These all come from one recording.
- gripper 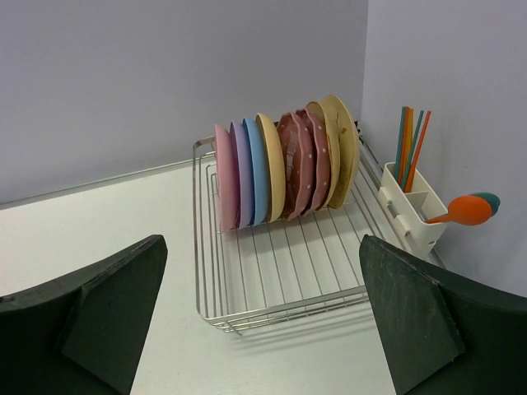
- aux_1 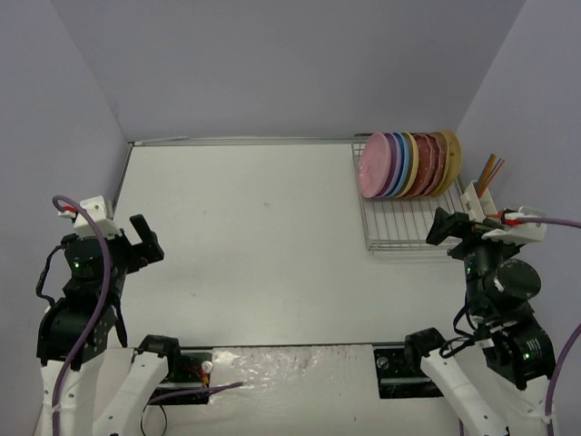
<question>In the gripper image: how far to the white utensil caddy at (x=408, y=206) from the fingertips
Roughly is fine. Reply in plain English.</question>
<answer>Around 36 centimeters, I'd say.</answer>
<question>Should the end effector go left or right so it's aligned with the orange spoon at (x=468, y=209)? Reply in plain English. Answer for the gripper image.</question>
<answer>Going by the photo, right.</answer>
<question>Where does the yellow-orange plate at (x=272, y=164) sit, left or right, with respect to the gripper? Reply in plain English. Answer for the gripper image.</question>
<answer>Right, I think.</answer>
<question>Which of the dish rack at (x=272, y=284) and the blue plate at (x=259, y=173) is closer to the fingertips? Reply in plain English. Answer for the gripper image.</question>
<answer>The blue plate is closer.</answer>
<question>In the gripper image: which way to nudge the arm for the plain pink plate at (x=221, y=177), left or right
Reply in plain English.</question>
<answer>Left, judging by the image.</answer>
